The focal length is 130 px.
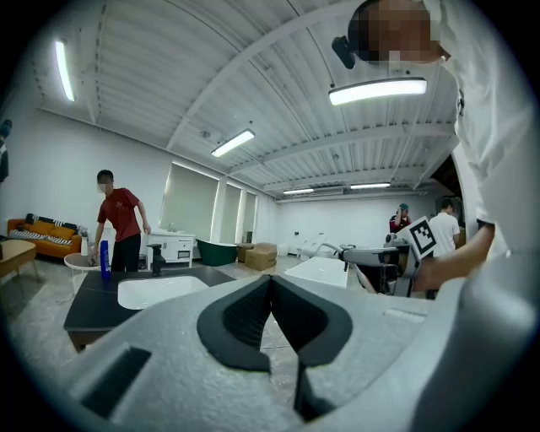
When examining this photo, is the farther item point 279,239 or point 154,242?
point 279,239

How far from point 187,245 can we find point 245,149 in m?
2.688

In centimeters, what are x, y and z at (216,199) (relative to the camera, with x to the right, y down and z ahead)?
(-176.1, -45.5, 393.1)

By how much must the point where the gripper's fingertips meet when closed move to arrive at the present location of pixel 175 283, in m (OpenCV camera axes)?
(-0.564, 0.356, 0.481)

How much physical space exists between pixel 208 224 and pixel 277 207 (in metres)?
3.306

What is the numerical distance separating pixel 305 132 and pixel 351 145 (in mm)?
1103

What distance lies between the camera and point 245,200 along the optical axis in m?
4.944

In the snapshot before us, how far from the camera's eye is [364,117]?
4.928 ft

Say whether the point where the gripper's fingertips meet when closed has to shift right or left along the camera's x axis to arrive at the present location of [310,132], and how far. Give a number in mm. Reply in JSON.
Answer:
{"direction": "right", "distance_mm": 744}

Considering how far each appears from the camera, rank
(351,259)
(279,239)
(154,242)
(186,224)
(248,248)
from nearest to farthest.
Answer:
(351,259), (154,242), (186,224), (248,248), (279,239)

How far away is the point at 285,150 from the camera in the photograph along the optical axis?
106.80 inches

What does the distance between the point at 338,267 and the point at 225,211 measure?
3725 millimetres

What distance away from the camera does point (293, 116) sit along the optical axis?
1.778 meters

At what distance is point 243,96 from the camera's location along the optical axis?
4.791 ft

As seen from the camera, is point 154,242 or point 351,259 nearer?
point 351,259

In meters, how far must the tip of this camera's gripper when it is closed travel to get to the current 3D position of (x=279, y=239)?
6.062

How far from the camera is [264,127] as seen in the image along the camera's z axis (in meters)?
2.128

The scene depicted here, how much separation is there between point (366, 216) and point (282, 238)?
3.730 m

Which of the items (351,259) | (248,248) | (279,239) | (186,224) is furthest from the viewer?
(279,239)

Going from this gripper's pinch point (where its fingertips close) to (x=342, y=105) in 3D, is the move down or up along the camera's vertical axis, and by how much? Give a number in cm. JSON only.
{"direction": "up", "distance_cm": 167.1}

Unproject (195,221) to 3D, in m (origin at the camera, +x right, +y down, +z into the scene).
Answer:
(-2.189, 0.231, 3.381)

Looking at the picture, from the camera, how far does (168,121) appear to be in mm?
1745

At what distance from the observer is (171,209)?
283.5 cm

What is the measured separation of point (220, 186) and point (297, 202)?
3.364m

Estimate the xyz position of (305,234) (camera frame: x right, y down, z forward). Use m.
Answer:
(1.498, 0.941, 5.420)

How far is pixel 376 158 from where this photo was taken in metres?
2.476

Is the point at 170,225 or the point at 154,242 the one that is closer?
the point at 154,242
